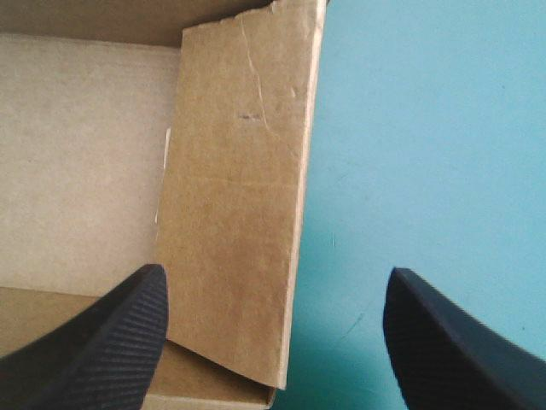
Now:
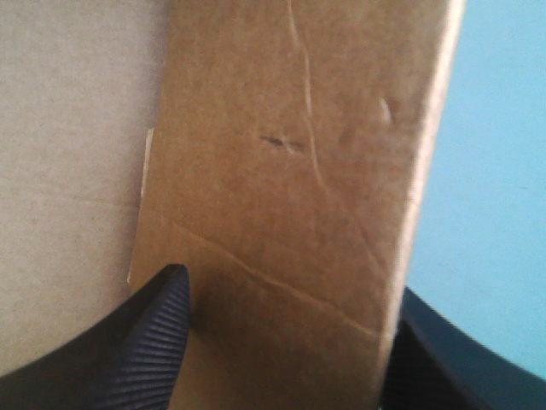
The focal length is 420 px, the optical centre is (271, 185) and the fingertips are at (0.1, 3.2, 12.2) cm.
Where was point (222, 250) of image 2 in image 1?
[218, 179]
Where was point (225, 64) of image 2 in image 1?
[216, 85]
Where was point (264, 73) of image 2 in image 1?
[237, 86]
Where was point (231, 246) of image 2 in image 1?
[224, 175]
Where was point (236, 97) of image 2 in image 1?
[223, 100]
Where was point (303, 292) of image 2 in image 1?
[263, 182]
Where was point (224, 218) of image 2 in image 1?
[219, 162]
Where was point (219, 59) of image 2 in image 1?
[212, 83]
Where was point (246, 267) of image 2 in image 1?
[233, 182]
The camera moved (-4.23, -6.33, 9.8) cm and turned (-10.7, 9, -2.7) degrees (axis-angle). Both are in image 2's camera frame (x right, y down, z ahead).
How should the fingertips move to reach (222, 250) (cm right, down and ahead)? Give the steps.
Match in image 1: (218, 179)
Lens distortion: small
With the camera's turn undone = (218, 179) rotated by (10.7, -9, 2.7) degrees = (149, 93)
Disparity in y = 93 - 250 = -157 px
Pixels from centre = 93 - 185 = -92 px
Depth = (focal length * move down - pixels from centre * move ahead) / disparity = (420 * (-6.33) - (-92) * 9.8) / (-157) = (-2658.6 - (-901.6)) / (-157) = -1757 / (-157) = 11.2 cm
Right of the camera = (x - centre x) * depth / focal length = (222 - 271) * 11.2 / 420 = -1.3 cm
Down from the camera = (y - centre y) * depth / focal length = (250 - 185) * 11.2 / 420 = 1.7 cm
Offset = (right, down, depth) - fingertips = (-1.3, 1.7, 11.2) - (0.1, 3.2, 12.2) = (-1.4, -1.5, -1.0) cm
Between the fingers? maybe
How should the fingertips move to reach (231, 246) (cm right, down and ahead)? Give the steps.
Match in image 1: (224, 175)
Lens distortion: small
With the camera's turn undone = (224, 175) rotated by (10.7, -9, 2.7) degrees = (156, 90)
Disparity in y = 90 - 246 = -156 px
Pixels from centre = 90 - 185 = -95 px
Depth = (focal length * move down - pixels from centre * move ahead) / disparity = (420 * (-6.33) - (-95) * 9.8) / (-156) = (-2658.6 - (-931)) / (-156) = -1727.6 / (-156) = 11.1 cm
Right of the camera = (x - centre x) * depth / focal length = (231 - 271) * 11.1 / 420 = -1.1 cm
Down from the camera = (y - centre y) * depth / focal length = (246 - 185) * 11.1 / 420 = 1.6 cm
Offset = (right, down, depth) - fingertips = (-1.1, 1.6, 11.1) - (0.1, 3.2, 12.2) = (-1.2, -1.6, -1.1) cm
Between the fingers? no
